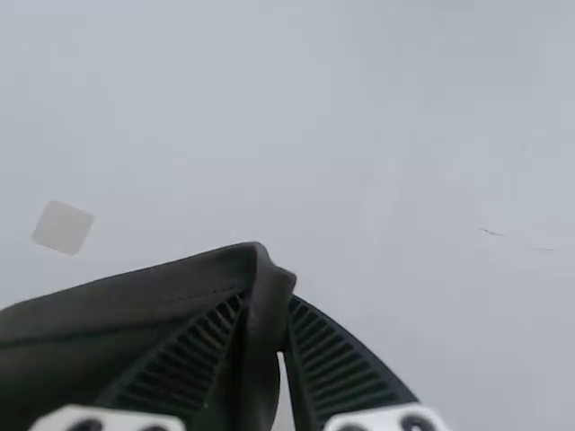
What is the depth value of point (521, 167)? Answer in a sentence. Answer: Point (521, 167) lies at roughly 535 mm from the camera.
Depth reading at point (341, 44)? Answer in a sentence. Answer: Point (341, 44) appears at a camera distance of 551 mm.
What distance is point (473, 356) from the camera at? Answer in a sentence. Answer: Point (473, 356) is at a depth of 516 mm.
